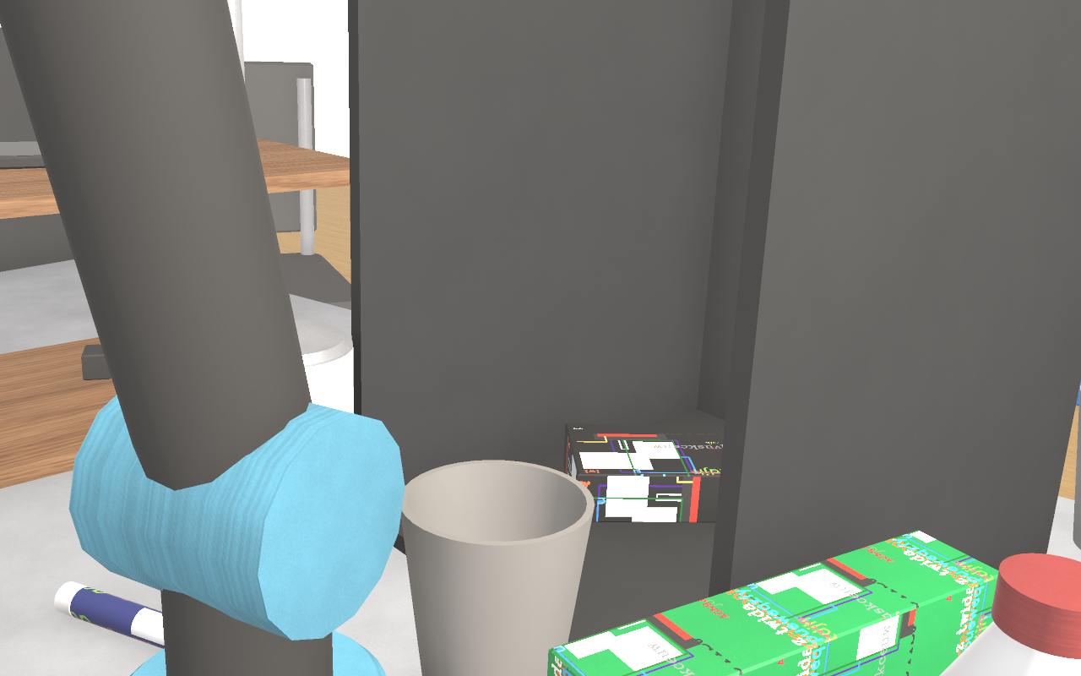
Does the block at column 94, row 363 appear deeper in the image than the point at column 231, row 213?
[A] No
[B] Yes

B

Compute the depth of the point at column 441, row 528 in camera coordinates.
[A] 444 mm
[B] 647 mm

A

Find the depth of the point at column 342, row 363.
[A] 538 mm
[B] 771 mm

A

how far away is the point at column 234, row 227 from the camera in this shot
[A] 303 mm
[B] 150 mm

A

How far is the block at column 94, row 363 from the point at column 441, row 528?
[A] 422 mm
[B] 209 mm
[C] 104 mm

A

So how far is the point at column 342, row 363 from the point at column 231, row 213?
[A] 242 mm
[B] 402 mm

A

